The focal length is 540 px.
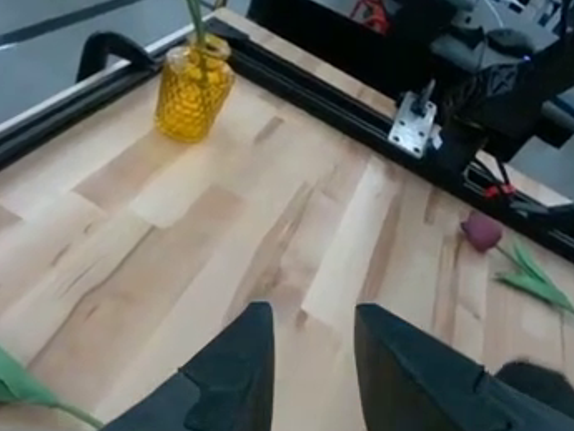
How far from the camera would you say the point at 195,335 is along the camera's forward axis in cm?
39.9

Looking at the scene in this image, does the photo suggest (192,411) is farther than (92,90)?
No

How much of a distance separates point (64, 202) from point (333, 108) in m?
0.400

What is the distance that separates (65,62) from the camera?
7.112ft

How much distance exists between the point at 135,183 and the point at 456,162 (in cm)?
42.2

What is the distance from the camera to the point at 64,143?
494 mm

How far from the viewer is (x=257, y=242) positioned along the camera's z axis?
502 mm

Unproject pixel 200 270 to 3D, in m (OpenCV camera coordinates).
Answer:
(-0.073, 0.046, 0.448)

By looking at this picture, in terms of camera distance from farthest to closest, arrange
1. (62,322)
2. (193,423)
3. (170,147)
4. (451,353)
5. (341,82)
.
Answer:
(341,82), (170,147), (62,322), (451,353), (193,423)

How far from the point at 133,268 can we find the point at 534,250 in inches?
20.43

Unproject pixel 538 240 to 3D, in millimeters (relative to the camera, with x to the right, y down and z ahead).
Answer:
(328, 33, 713)

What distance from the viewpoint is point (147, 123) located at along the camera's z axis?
0.566 m

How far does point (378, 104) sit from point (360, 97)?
0.113 ft

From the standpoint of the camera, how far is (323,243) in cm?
53.9

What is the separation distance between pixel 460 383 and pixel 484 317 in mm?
525

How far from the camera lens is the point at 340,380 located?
42.4 cm

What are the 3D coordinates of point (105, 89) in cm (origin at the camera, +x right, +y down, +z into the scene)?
(-18.9, -13.1, 55.6)

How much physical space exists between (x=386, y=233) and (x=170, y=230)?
0.246 m

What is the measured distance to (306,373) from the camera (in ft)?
1.361

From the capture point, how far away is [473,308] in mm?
561

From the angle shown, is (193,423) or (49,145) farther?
(49,145)

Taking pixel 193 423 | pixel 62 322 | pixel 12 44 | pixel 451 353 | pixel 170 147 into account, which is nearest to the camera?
pixel 193 423

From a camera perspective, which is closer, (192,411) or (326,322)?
(192,411)
